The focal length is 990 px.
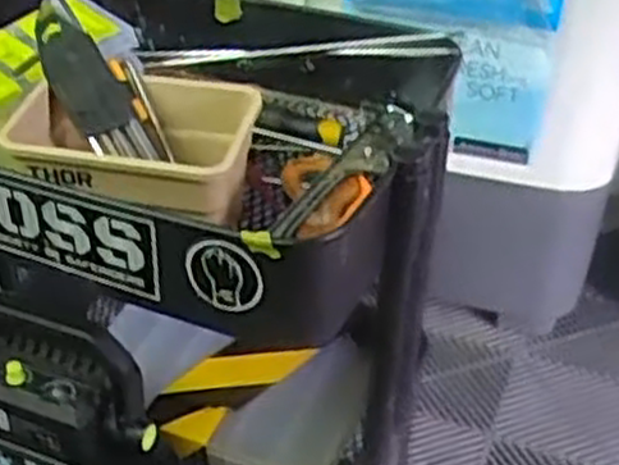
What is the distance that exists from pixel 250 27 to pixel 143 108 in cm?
18.5

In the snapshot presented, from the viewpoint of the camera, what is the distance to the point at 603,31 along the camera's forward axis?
1.383m

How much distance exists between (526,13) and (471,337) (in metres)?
0.564

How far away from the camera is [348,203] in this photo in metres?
0.732

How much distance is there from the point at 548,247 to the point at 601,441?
0.329 m

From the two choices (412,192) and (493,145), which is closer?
(412,192)

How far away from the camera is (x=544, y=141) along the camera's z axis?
1454 mm

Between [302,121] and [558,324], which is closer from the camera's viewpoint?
[302,121]

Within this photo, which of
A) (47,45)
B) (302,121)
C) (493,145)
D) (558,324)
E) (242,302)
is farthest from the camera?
(558,324)

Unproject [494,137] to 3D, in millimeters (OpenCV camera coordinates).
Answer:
(260, -134, 1447)

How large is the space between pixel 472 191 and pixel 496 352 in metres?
0.306

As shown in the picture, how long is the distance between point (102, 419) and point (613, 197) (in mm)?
1120

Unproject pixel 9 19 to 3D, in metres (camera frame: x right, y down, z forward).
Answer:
(-0.249, -0.177, 0.807)

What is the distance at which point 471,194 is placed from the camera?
151.6 centimetres

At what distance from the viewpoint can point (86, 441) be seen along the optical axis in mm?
838

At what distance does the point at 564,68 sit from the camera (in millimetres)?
1402

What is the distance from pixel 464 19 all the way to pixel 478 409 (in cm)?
58.0

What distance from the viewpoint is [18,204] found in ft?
2.096

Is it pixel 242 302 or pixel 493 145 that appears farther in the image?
pixel 493 145

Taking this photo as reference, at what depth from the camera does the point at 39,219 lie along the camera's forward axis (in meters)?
0.641

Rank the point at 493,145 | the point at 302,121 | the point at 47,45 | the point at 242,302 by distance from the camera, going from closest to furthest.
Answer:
the point at 242,302
the point at 47,45
the point at 302,121
the point at 493,145

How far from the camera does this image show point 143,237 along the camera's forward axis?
608 millimetres

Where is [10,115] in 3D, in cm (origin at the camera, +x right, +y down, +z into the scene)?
(-21.0, -8.3, 68.4)
